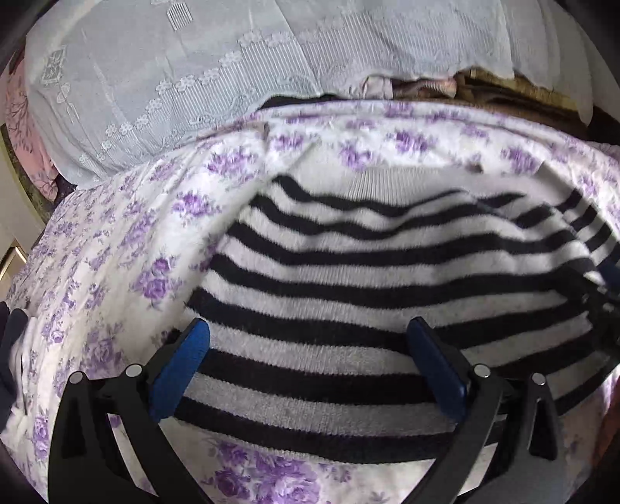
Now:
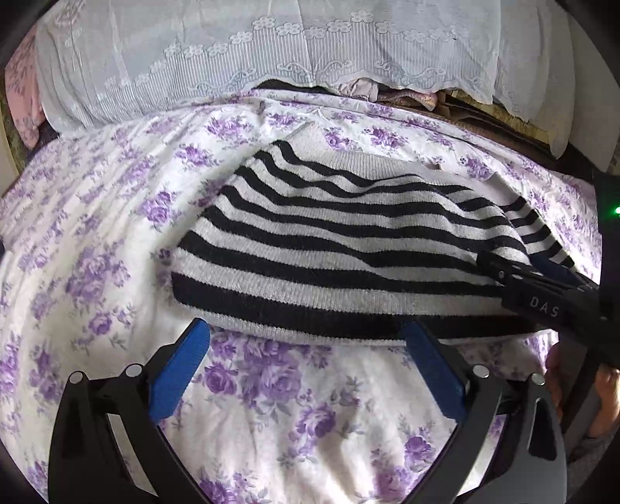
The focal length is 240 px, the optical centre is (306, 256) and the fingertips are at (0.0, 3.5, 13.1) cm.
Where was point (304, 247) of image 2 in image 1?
[320, 341]
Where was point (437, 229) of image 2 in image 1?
[496, 274]
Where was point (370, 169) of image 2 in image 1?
[401, 190]
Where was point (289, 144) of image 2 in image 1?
[292, 179]
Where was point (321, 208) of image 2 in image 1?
[342, 265]
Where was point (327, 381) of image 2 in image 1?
[348, 495]
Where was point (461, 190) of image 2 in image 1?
[514, 200]
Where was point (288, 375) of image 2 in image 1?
[305, 487]
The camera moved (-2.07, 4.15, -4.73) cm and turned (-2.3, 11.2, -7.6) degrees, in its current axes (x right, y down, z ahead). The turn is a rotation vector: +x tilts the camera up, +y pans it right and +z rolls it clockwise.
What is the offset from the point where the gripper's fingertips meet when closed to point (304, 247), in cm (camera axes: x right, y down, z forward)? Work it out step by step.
In image 1: (320, 341)
Lens distortion: small
Corrected for the turn = (320, 341) rotated by (2.3, -11.2, 7.6) degrees = (262, 329)
Disparity in y = 329 - 247 = 82 px
Pixels from centre = 329 - 256 = 73 px
Depth = (focal length × move down - pixels from centre × move ahead) / disparity = (240 × 4.15 - 73 × (-4.73)) / 82 = (996 - (-345.29)) / 82 = 1341.29 / 82 = 16.4 cm
Right of the camera = (x - centre x) × depth / focal length = (304 - 306) × 16.4 / 240 = -0.1 cm
Down from the camera = (y - centre y) × depth / focal length = (247 - 256) × 16.4 / 240 = -0.6 cm
Offset = (right, down, depth) - fingertips = (-0.1, -0.6, 16.4) - (0.0, 3.5, 13.1) = (-0.1, -4.1, 3.3) cm
Between the fingers? no
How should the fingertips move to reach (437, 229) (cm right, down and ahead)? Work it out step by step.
In image 1: (496, 274)
Lens distortion: too large to triangulate
Depth ≈ 17.8 cm
Right of the camera ≈ 10.9 cm
Down from the camera ≈ -2.2 cm
Offset = (right, down, depth) - fingertips = (10.9, -2.2, 17.8) - (0.0, 3.5, 13.1) = (10.9, -5.7, 4.7) cm
Between the fingers? no
